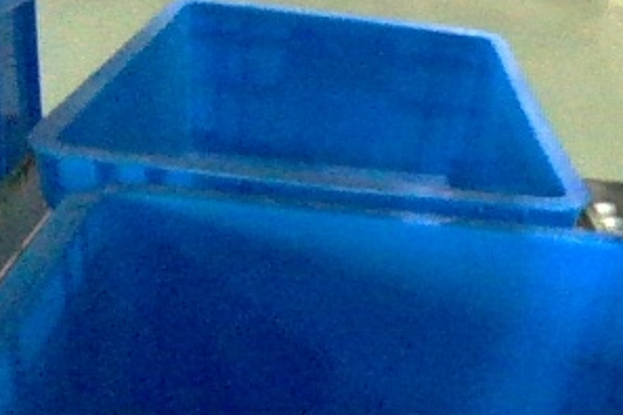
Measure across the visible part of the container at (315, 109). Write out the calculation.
Physical size ≈ 32.5 cm
Endpoints: (67, 100), (543, 119)
Size in pixels = √((543 − 67)² + (119 − 100)²) = 476 px
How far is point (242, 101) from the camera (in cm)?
86.2
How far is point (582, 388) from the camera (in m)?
0.503
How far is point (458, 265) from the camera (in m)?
0.465
